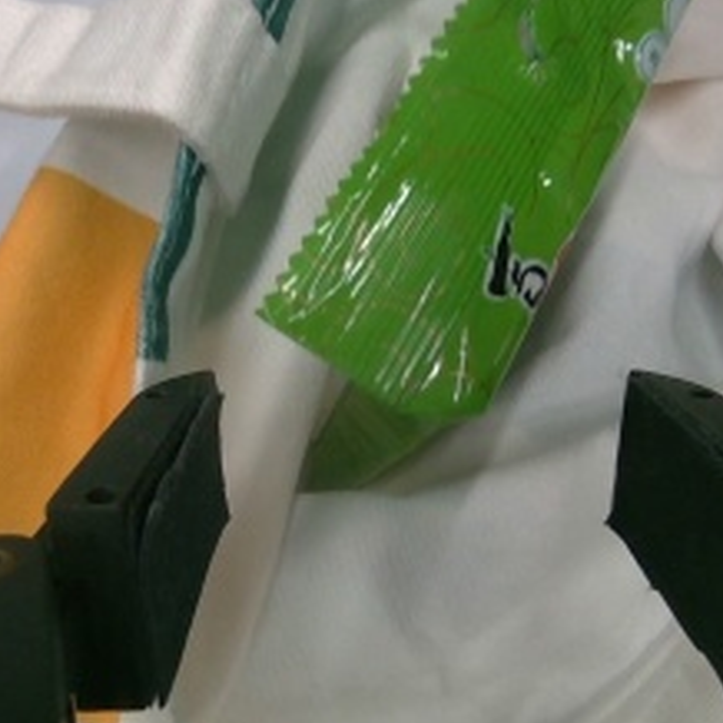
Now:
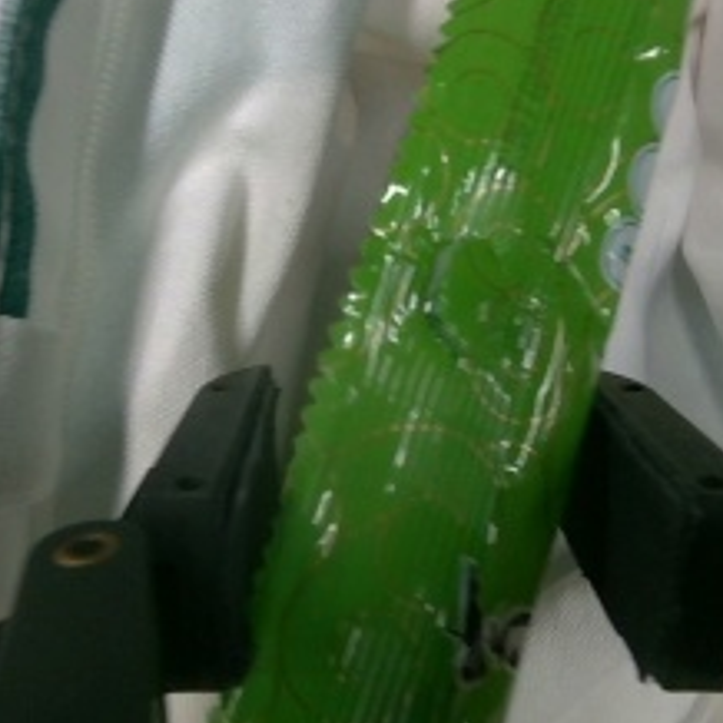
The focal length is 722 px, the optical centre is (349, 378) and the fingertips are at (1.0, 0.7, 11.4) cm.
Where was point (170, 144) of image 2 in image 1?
[364, 8]
